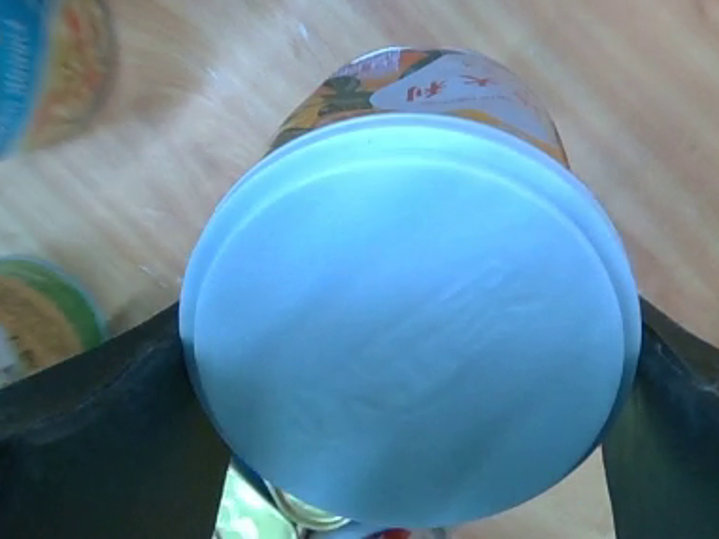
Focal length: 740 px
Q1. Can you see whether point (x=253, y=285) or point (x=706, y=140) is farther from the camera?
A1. point (x=706, y=140)

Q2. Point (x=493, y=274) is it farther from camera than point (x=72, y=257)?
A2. no

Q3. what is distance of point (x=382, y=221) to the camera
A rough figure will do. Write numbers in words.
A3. ten centimetres

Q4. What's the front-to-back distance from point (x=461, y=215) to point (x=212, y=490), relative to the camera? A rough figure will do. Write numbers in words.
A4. three centimetres

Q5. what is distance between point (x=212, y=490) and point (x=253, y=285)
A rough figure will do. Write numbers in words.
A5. four centimetres

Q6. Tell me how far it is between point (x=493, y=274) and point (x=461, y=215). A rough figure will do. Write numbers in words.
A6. one centimetre

